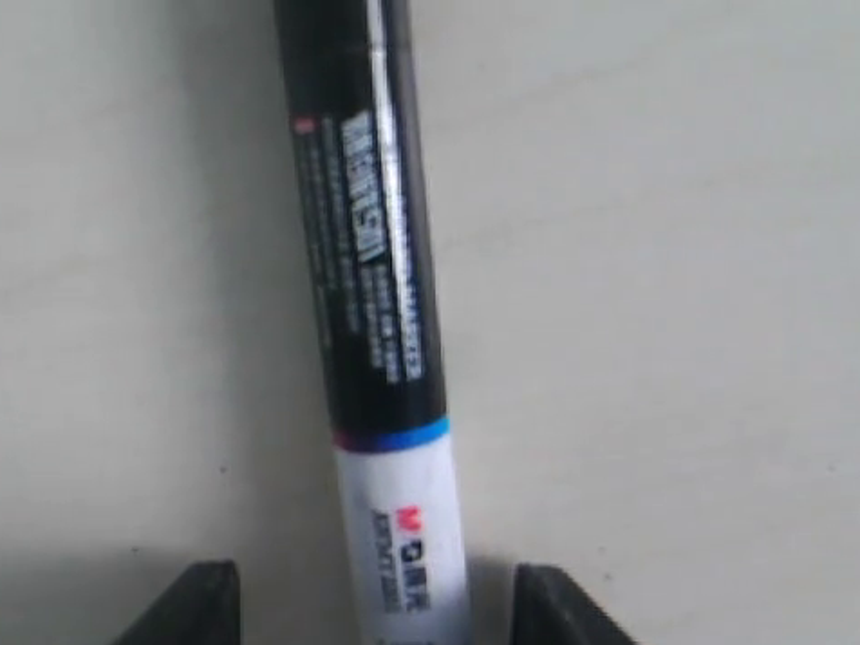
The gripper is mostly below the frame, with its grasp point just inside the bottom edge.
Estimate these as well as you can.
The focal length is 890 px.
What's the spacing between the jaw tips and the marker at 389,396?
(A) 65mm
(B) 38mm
(B)
